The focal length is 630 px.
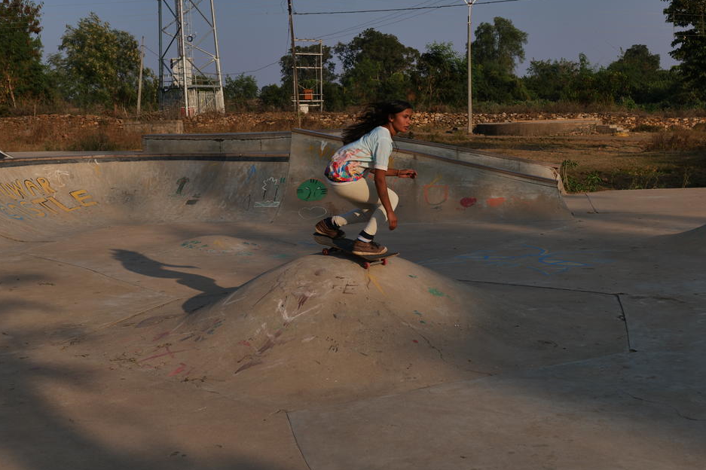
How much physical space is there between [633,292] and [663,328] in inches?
41.7

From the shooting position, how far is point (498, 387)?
12.5ft

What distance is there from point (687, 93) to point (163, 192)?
153 feet

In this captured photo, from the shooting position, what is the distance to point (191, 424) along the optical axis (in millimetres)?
3435

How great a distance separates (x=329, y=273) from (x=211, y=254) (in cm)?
402

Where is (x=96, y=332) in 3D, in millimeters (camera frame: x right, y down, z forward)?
(-2177, 826, 5321)

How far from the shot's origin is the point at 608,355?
4.34 meters

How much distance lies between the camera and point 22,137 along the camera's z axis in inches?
1143

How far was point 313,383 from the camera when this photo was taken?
3.96 m

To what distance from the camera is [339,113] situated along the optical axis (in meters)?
36.5

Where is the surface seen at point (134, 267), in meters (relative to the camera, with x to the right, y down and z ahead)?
(-2.72, 0.41, 7.81)

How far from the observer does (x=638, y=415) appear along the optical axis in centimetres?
332

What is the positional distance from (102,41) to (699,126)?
51.6 m

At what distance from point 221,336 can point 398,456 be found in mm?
2012

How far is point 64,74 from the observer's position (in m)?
64.6

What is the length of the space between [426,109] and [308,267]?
35229mm

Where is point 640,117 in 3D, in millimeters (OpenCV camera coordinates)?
(16128, -6568, 35303)

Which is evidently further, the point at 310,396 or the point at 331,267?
the point at 331,267

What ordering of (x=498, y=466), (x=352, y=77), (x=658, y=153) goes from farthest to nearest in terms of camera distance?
1. (x=352, y=77)
2. (x=658, y=153)
3. (x=498, y=466)

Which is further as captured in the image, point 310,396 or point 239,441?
point 310,396

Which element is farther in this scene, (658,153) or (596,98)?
(596,98)

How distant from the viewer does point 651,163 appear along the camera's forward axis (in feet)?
61.3

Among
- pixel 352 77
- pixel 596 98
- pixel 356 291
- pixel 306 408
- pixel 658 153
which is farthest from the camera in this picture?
pixel 352 77
